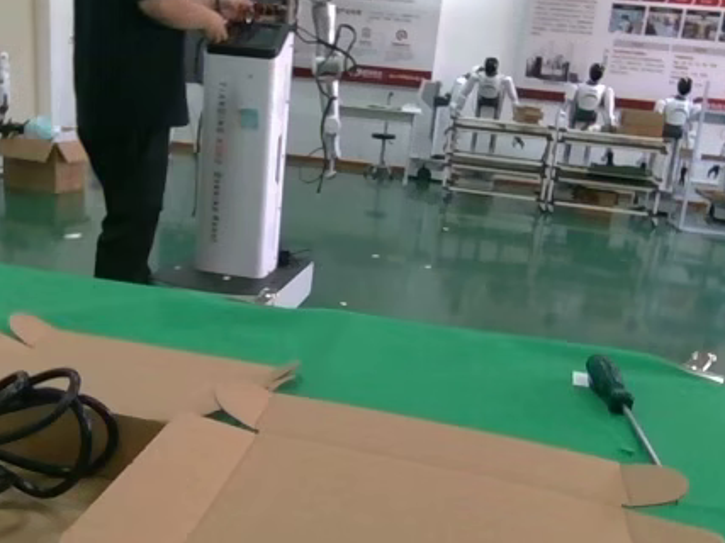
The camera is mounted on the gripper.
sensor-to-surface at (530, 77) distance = 6.58 m
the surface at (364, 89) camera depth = 6.83 m
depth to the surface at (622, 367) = 0.73 m
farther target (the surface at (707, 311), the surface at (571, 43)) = the surface at (571, 43)
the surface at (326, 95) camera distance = 2.83 m
